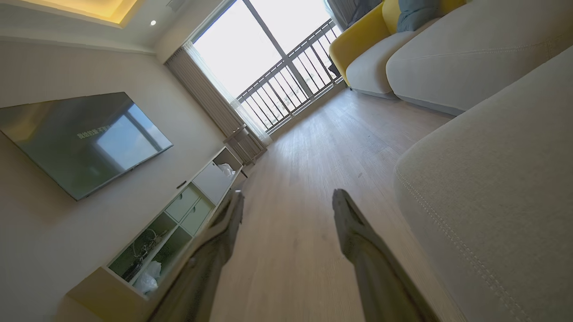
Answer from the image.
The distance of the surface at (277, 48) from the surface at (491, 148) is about 3.39 m.
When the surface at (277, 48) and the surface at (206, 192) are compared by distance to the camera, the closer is the surface at (206, 192).
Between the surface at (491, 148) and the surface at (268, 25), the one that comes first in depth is the surface at (491, 148).
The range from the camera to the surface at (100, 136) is 1.69 m.
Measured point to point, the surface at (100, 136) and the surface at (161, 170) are 0.54 m apart.
